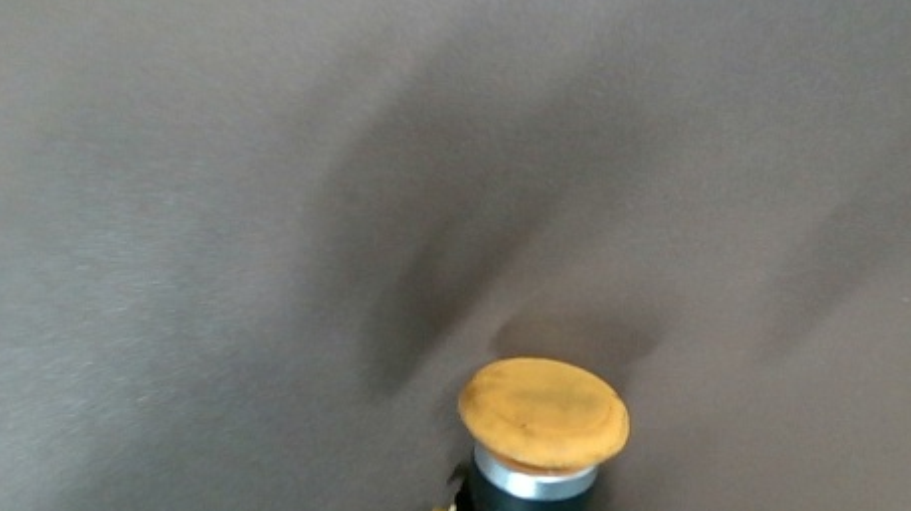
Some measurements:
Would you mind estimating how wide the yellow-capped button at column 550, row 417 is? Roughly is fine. 4 cm
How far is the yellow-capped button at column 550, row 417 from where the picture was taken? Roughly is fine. 17 cm
